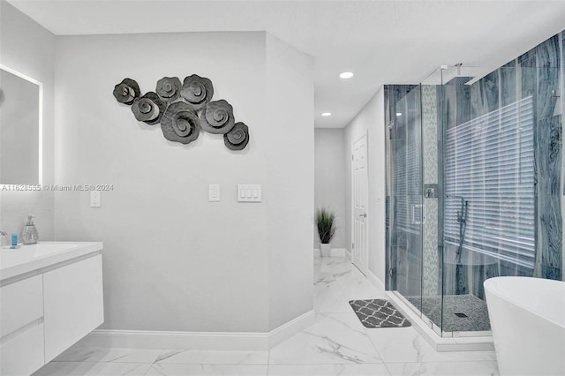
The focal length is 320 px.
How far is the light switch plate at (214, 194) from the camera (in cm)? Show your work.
Edges: (214, 184), (214, 201)
Actual size ≈ 12.9 cm
Size in pixels = 201 − 184 = 17 px
Depth = focal length × actual size ÷ size in pixels = 320 × 12.9 ÷ 17 = 242.8 cm
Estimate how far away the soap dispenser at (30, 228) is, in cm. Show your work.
Edges: (29, 215), (29, 244)
Actual size ≈ 18.6 cm
Size in pixels = 244 − 215 = 29 px
Depth = focal length × actual size ÷ size in pixels = 320 × 18.6 ÷ 29 = 205.2 cm
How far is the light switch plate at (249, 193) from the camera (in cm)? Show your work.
Edges: (237, 193), (261, 193)
Actual size ≈ 18.0 cm
Size in pixels = 261 − 237 = 24 px
Depth = focal length × actual size ÷ size in pixels = 320 × 18.0 ÷ 24 = 240.0 cm
